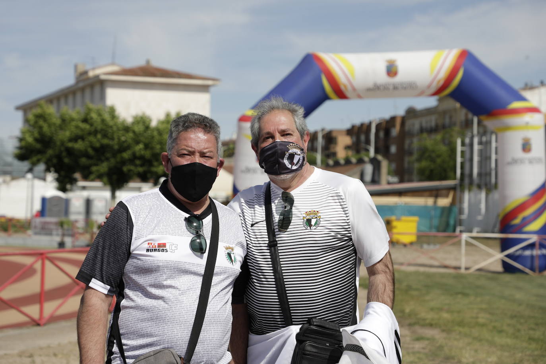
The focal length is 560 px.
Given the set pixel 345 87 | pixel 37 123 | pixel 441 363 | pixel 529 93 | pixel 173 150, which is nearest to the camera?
pixel 173 150

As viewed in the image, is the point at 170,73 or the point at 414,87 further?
the point at 170,73

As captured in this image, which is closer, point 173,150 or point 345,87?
point 173,150

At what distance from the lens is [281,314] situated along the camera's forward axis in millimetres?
2705

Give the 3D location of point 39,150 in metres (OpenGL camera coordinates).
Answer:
(-14.86, 1.98, -35.31)

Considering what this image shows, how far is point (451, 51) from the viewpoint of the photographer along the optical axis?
13297 millimetres

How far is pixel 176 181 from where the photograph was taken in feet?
8.55

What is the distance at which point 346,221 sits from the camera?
2.75 metres

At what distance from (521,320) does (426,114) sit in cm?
6954

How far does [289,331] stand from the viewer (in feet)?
8.62

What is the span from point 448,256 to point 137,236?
1874 cm

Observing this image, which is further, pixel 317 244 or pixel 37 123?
pixel 37 123

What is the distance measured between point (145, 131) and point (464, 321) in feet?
96.2

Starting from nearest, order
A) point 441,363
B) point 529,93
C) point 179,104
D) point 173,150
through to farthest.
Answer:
1. point 173,150
2. point 441,363
3. point 529,93
4. point 179,104

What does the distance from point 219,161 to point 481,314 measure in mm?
8060

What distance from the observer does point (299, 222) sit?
107 inches

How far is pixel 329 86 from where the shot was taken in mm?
13039

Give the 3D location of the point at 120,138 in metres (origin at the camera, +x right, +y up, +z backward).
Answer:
(-9.46, 2.69, -34.41)

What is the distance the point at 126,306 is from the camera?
245 cm

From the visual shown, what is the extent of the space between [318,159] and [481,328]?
2473 inches

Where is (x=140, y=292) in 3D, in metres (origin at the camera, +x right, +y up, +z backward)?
(-0.58, -0.48, -2.44)

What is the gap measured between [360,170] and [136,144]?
1625 centimetres

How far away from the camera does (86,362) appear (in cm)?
235
